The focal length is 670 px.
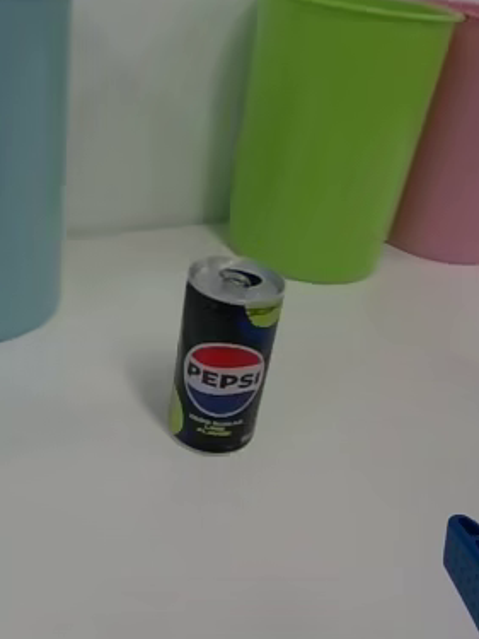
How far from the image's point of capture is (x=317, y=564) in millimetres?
319

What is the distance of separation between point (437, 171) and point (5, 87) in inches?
16.43

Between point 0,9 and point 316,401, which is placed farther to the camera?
point 316,401

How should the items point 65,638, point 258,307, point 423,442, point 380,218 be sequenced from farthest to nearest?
point 380,218 → point 423,442 → point 258,307 → point 65,638

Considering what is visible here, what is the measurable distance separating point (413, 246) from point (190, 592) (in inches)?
19.05

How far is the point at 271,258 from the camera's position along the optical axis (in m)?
0.601

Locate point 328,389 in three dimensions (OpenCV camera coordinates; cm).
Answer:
(6.0, 4.9, 46.2)

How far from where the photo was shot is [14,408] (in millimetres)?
394

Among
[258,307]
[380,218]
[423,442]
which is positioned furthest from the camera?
[380,218]

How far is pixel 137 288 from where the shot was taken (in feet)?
1.785

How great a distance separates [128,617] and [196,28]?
475mm

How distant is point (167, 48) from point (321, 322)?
26.3cm

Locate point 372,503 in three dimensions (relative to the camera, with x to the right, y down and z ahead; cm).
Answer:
(7.2, 10.1, 36.4)

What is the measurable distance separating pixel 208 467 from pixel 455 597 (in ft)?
0.463

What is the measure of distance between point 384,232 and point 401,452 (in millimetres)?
262

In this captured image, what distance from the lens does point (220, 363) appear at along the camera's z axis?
13.89 inches

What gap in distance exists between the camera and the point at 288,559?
32.0 cm

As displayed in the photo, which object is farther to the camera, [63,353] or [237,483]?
[63,353]

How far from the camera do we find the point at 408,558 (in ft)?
1.085

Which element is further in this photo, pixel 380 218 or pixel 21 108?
pixel 380 218

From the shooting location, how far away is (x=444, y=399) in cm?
47.1

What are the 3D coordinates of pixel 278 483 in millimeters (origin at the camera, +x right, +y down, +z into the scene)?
(22, 91, 370)

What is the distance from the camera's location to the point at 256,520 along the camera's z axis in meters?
0.341
